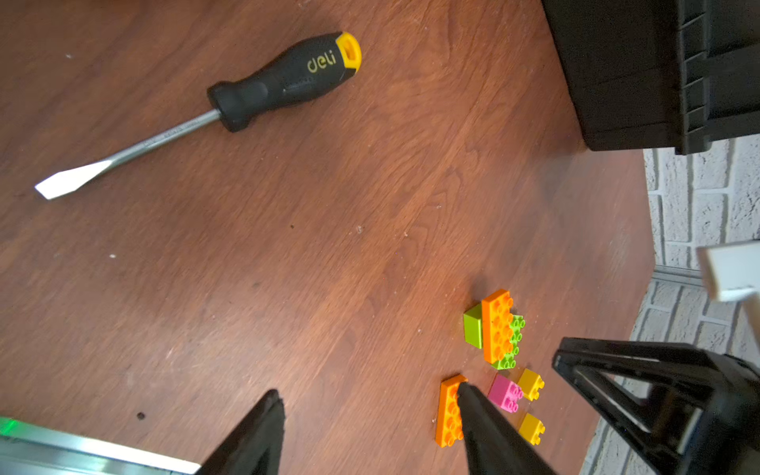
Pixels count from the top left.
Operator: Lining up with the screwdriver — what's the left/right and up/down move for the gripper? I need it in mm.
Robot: left by 48mm / up by 96mm
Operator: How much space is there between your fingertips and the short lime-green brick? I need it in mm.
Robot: about 207mm
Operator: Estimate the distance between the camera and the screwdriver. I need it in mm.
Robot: about 140mm
